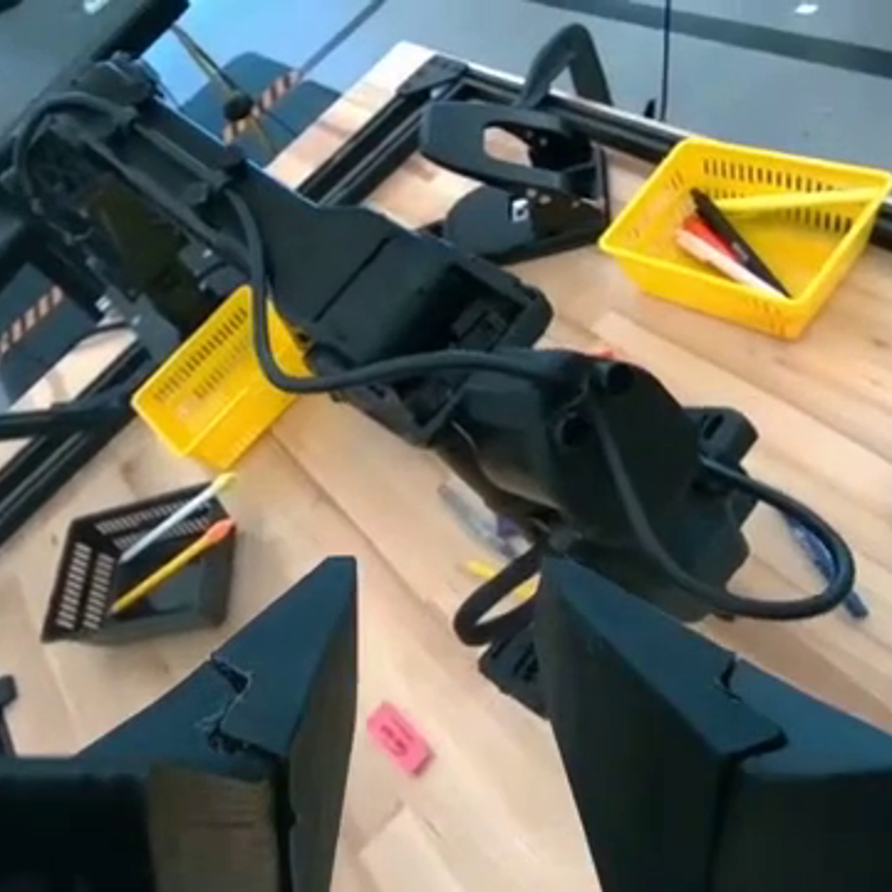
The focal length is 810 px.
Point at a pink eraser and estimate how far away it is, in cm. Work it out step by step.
Pixel: (390, 727)
Endpoints: (375, 712), (422, 763)
Apparent size = √((422 - 375)² + (763 - 712)²) = 69 px
True size ≈ 4.4 cm
Depth = focal length · true size / apparent size = 810 · 4.4 / 69 = 51.7 cm
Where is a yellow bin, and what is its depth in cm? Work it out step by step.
Pixel: (808, 239)
Endpoints: (639, 191), (854, 260)
Apparent size = √((854 - 639)² + (260 - 191)²) = 226 px
True size ≈ 15.5 cm
Depth = focal length · true size / apparent size = 810 · 15.5 / 226 = 55.6 cm
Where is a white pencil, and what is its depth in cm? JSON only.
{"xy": [219, 484], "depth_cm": 64.8}
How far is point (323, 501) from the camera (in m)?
0.648
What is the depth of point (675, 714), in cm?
6.8
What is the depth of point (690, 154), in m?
0.591
